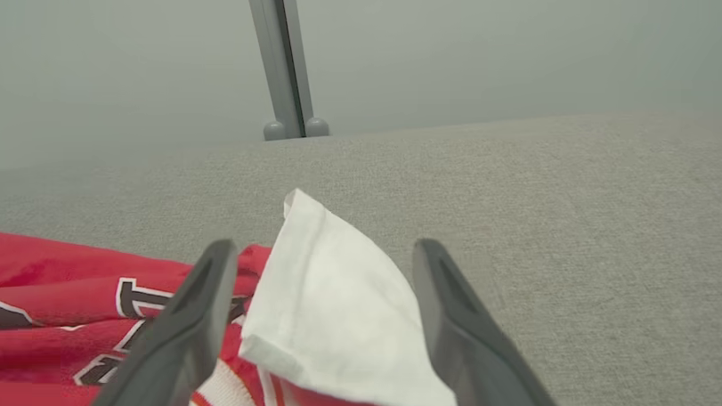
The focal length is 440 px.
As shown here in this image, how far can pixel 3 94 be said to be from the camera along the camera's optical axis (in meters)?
0.70

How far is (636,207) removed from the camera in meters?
0.29

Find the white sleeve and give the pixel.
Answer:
(335, 320)

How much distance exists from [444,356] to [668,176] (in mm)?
303

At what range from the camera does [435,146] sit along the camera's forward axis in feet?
1.25

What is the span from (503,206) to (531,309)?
8.6 centimetres

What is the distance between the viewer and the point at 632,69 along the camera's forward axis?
687 millimetres

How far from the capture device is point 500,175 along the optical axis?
32.7 cm

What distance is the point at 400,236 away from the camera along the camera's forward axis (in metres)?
0.27

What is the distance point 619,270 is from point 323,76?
543 millimetres

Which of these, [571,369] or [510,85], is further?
[510,85]

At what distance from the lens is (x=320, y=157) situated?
37.1 centimetres

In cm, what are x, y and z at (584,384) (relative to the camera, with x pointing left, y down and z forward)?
(-9.5, 7.7, 19.4)

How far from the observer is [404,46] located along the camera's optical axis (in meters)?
0.67

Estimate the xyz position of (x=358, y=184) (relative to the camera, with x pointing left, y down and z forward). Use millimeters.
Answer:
(3, -14, 328)

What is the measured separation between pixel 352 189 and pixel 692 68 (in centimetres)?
63.8

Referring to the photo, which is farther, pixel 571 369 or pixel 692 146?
pixel 692 146

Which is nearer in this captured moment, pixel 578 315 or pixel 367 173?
pixel 578 315
